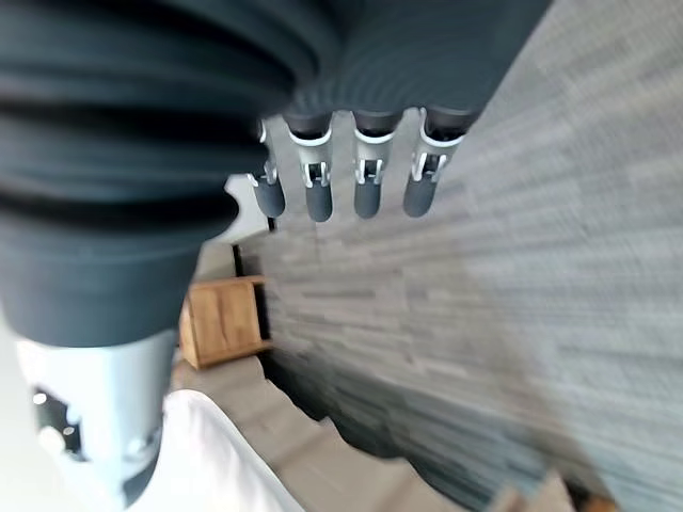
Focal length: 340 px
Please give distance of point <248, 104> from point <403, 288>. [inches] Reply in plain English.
The distance of point <248, 104> from point <403, 288> is about 35.1 inches.
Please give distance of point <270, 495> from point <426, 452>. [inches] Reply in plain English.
The distance of point <270, 495> from point <426, 452> is about 18.2 inches.
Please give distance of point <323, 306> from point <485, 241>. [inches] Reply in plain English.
The distance of point <323, 306> from point <485, 241> is about 25.8 inches.
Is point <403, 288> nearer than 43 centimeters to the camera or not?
no
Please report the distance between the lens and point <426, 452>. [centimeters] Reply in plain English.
Point <426, 452> sits 95.0 centimeters from the camera.
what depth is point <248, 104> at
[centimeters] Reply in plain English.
From where the picture was taken, point <248, 104> is about 6.0 centimeters away.
